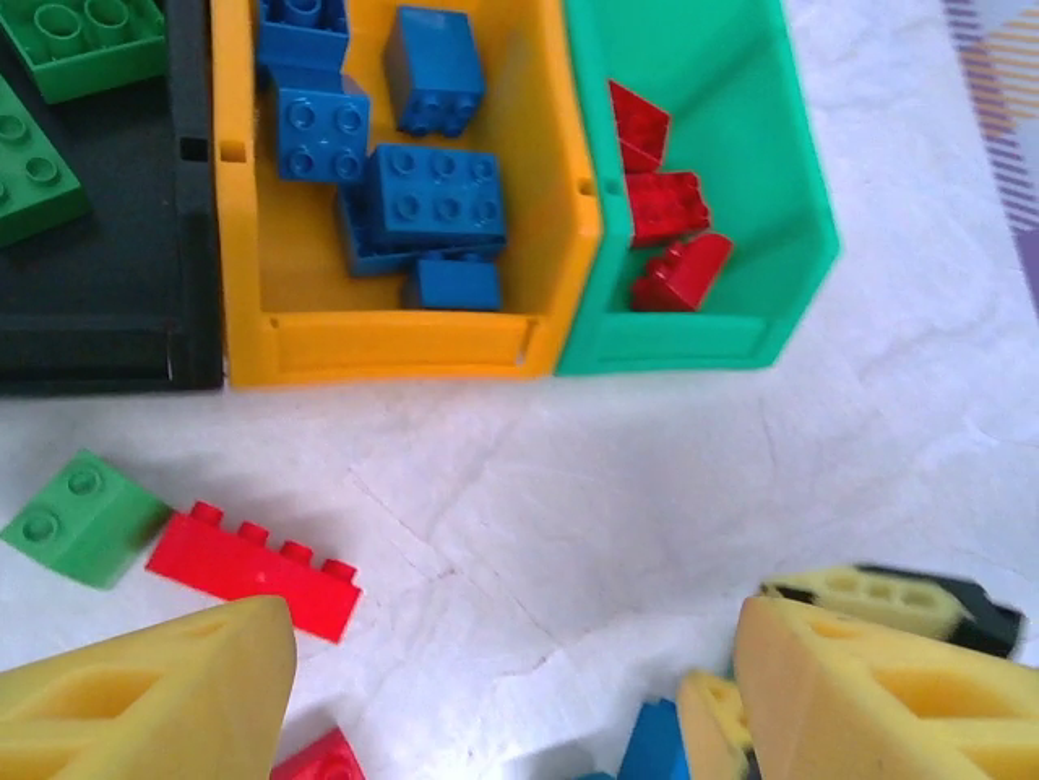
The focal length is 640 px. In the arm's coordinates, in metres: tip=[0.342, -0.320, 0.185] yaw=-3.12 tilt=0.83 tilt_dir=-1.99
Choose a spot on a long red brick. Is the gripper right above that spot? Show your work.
Long red brick: pixel (255, 569)
Going straight down, the gripper lands at: (341, 599)
Error right in the image ≈ -0.027 m
Error up in the image ≈ 0.009 m
Image right, in the arm's axes = (cos(yaw), sin(yaw)) = (cos(-3.12), sin(-3.12)) = (-1.000, -0.022)
Image up, in the arm's axes = (-sin(yaw), cos(yaw)) = (0.022, -1.000)
Move = error right × image right + error up × image up = -0.027 × (-1.000, -0.022) + 0.009 × (0.022, -1.000) = (0.027, -0.008) m
Target = tip + move = (0.342, -0.320) + (0.027, -0.008) = (0.369, -0.328) m
Length of the move = √(0.027² + (-0.008)²) = 0.028 m
Lined up (within 0.02 m)? 0.028 ≥ 0.02, so no
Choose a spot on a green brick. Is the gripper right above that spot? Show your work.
Green brick: pixel (80, 515)
Going straight down, the gripper lands at: (341, 599)
Error right in the image ≈ -0.078 m
Error up in the image ≈ 0.024 m
Image right, in the arm's axes = (cos(yaw), sin(yaw)) = (cos(-3.12), sin(-3.12)) = (-1.000, -0.022)
Image up, in the arm's axes = (-sin(yaw), cos(yaw)) = (0.022, -1.000)
Move = error right × image right + error up × image up = -0.078 × (-1.000, -0.022) + 0.024 × (0.022, -1.000) = (0.079, -0.022) m
Target = tip + move = (0.342, -0.320) + (0.079, -0.022) = (0.421, -0.342) m
Length of the move = √(0.079² + (-0.022)²) = 0.082 m
Lined up (within 0.02 m)? 0.082 ≥ 0.02, so no
